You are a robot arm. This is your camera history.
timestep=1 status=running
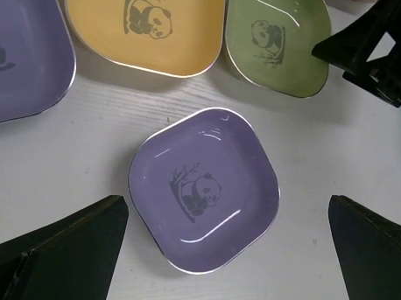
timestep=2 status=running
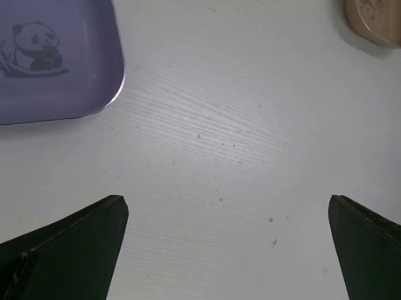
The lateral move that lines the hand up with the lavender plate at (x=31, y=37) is one hundred seventy-two millimetres left.
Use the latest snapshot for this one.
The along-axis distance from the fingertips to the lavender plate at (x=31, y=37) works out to one hundred eighty-seven millimetres.
